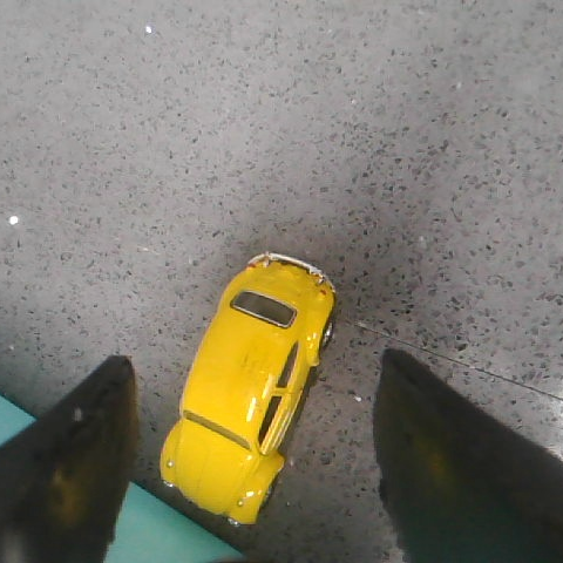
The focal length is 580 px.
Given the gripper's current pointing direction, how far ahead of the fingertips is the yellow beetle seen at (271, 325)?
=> Approximately 4.1 inches.
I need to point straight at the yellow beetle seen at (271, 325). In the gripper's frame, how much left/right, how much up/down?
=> Right: 0.4 inches; down: 1.2 inches.
